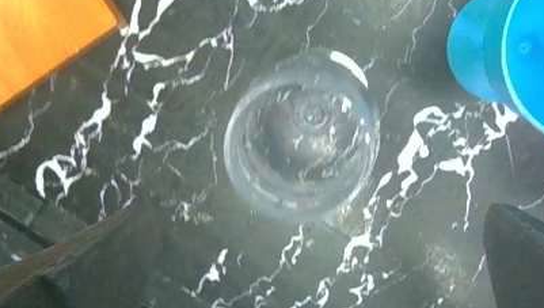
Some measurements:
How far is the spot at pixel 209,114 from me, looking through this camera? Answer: I'd estimate 41.5cm.
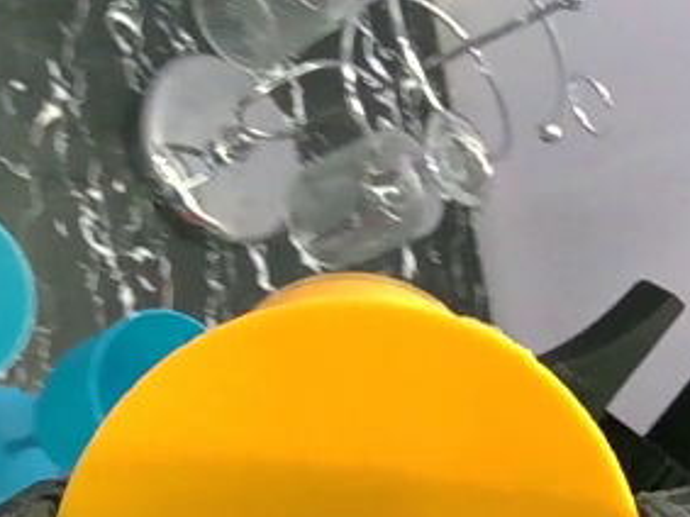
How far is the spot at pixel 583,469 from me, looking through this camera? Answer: I'd estimate 12.3cm.
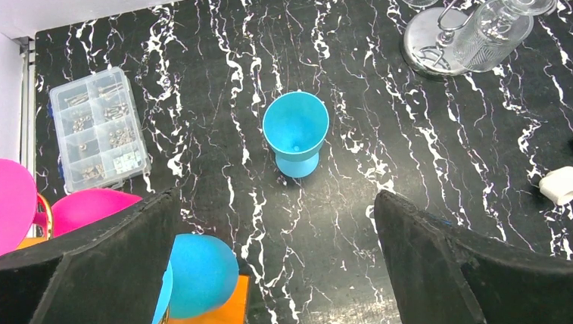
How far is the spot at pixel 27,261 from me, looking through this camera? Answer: I'd estimate 6.6cm.
